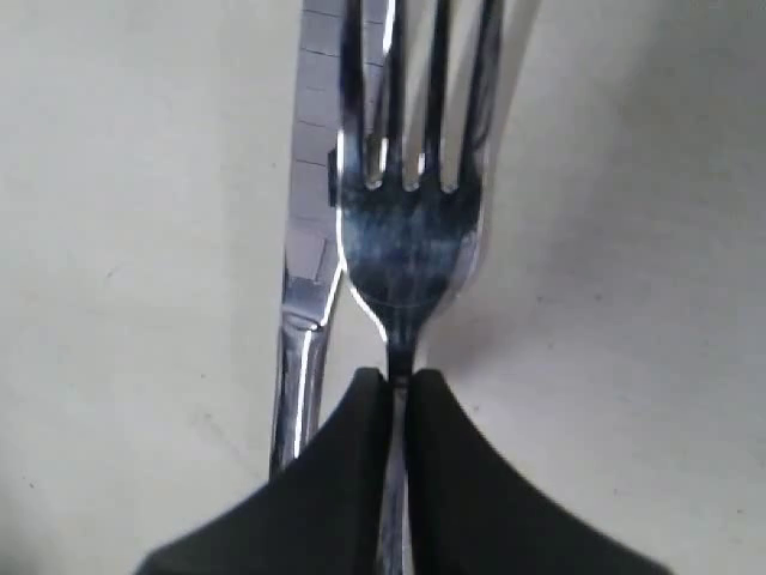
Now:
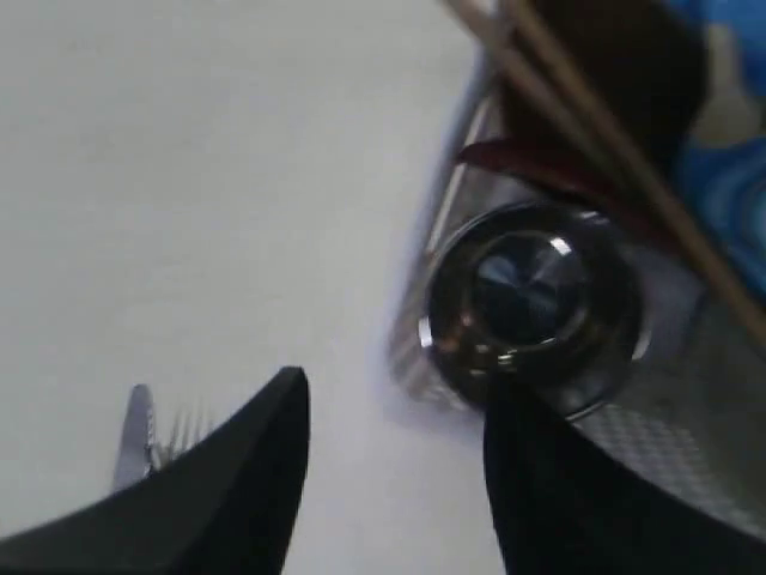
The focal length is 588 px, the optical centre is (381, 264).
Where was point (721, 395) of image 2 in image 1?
out of view
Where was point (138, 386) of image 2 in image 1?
out of view
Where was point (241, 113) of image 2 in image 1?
out of view
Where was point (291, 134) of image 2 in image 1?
out of view
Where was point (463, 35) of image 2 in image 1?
out of view
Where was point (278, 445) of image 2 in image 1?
on the gripper
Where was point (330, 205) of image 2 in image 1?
out of view
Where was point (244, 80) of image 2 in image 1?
out of view
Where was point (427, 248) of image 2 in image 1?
out of view
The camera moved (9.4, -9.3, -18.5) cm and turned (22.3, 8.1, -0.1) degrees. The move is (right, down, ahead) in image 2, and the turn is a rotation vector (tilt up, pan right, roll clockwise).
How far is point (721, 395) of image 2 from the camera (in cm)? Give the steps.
Same point in image 1: out of view, so can't triangulate
Depth ≈ 24.1 cm
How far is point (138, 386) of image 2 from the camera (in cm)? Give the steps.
Same point in image 1: out of view, so can't triangulate
Depth ≈ 29.4 cm
